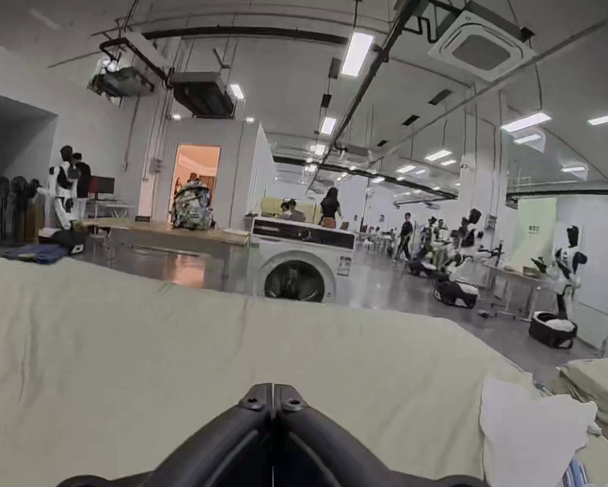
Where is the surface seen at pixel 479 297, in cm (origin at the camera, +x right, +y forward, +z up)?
(350.3, 465.5, -96.6)

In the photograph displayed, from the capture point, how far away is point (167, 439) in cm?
27.2

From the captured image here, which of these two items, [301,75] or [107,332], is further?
[301,75]

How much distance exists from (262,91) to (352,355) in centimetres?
793.2

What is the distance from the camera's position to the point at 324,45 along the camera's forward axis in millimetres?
5816

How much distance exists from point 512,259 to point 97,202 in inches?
321.67

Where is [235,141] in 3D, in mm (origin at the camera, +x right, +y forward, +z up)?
(-1629, 6279, 2528)

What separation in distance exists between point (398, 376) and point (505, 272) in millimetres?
4455

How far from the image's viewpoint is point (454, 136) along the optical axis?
22.639ft

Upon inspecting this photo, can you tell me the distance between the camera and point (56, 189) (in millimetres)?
2669

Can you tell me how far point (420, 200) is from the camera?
24.394ft

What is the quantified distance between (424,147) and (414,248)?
317.9 cm

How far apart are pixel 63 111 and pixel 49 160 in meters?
1.008

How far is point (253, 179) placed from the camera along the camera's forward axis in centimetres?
675.1

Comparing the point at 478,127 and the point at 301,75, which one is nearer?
the point at 478,127

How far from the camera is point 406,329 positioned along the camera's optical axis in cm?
87.0

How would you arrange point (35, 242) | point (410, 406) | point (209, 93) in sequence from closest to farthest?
1. point (410, 406)
2. point (35, 242)
3. point (209, 93)

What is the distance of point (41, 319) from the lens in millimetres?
421

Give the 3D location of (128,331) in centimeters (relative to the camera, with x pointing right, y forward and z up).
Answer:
(-40.4, 52.1, -19.9)

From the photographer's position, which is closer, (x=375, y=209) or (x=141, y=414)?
(x=141, y=414)

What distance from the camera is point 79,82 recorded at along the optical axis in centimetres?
376.2

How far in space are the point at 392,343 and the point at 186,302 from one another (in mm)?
638

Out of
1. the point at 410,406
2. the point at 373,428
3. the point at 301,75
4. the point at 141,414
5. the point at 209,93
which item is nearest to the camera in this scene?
the point at 141,414
